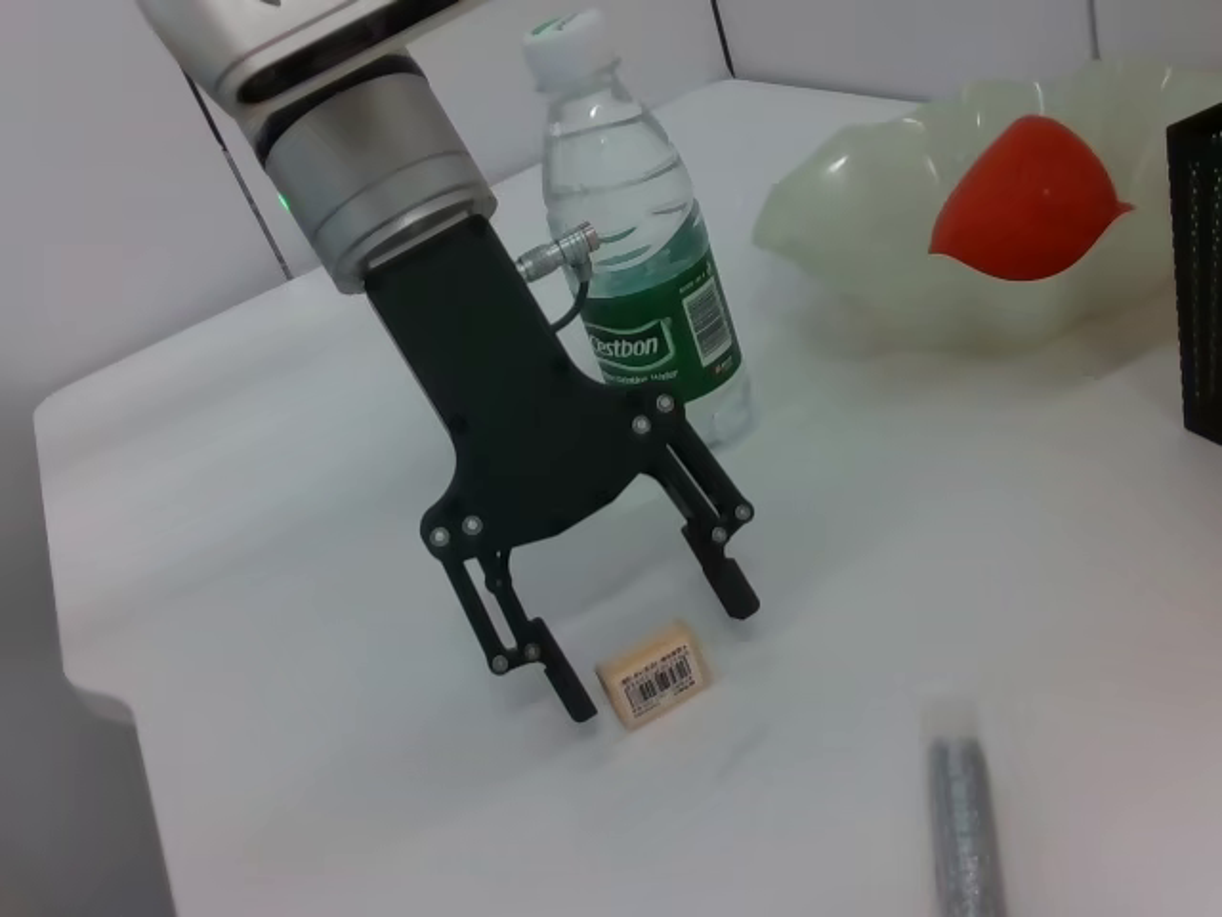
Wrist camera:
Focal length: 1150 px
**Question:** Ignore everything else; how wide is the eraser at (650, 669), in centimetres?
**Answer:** 3.2 centimetres.

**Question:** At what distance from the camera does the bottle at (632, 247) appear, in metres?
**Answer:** 0.443 metres.

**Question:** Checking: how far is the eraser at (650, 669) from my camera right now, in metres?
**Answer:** 0.361 metres.

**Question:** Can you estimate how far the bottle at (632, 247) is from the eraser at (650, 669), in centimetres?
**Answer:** 16.9 centimetres.

